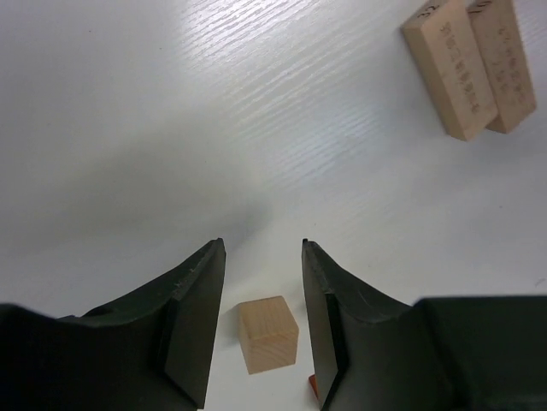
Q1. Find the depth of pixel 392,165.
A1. 8 inches

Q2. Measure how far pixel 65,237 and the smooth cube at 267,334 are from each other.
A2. 5 inches

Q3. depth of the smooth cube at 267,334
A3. 7 inches

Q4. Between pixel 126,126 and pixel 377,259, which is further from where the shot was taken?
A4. Pixel 377,259

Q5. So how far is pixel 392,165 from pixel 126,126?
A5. 6 inches

